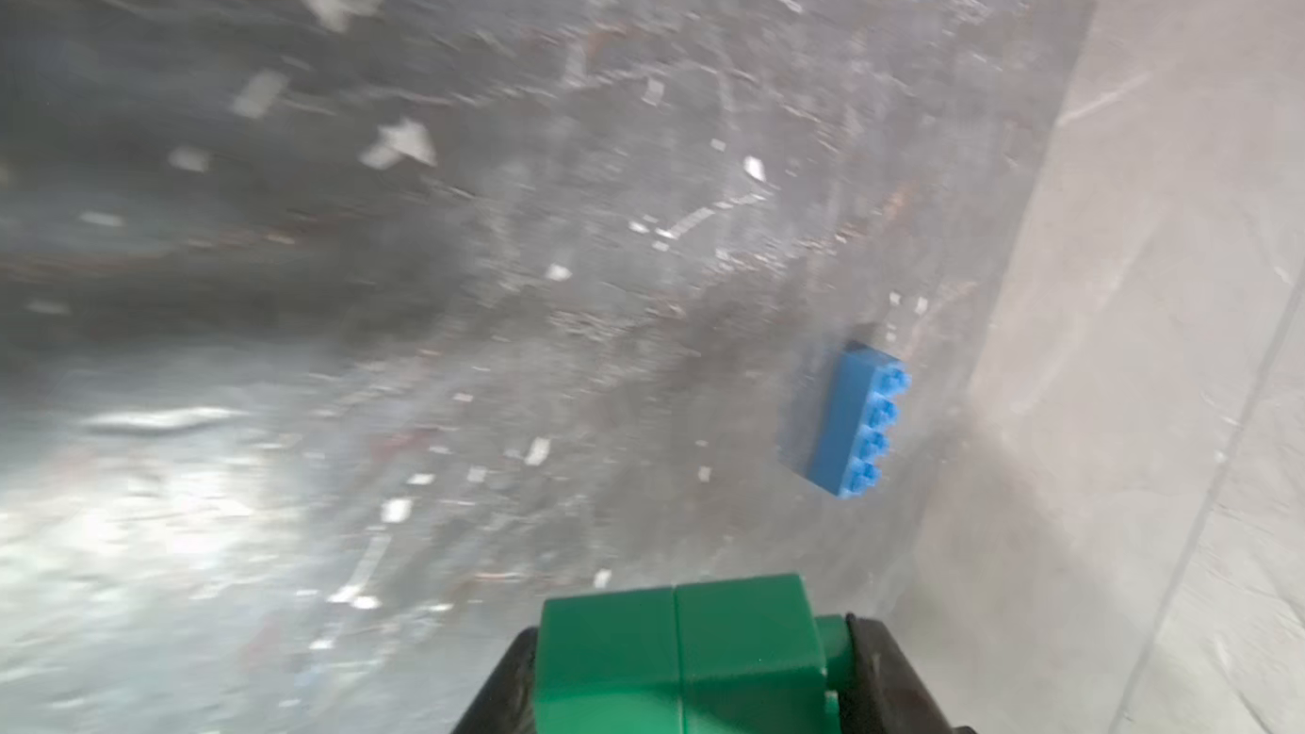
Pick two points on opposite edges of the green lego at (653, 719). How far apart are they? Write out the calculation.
Actual size ≈ 3.6 cm
Edges: (536, 732), (835, 699)
Apparent size = √((835 − 536)² + (732 − 699)²) = 301 px
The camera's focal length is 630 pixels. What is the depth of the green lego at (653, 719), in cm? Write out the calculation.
Distance = focal length × actual size / apparent size = 630 × 3.6 / 301 = 7.5 cm
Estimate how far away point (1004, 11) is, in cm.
32.2
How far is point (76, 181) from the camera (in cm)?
8.2
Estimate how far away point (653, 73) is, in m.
0.153
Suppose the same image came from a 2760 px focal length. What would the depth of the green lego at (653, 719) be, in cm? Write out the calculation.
Distance = focal length × actual size / apparent size = 2760 × 3.6 / 301 = 33.0 cm
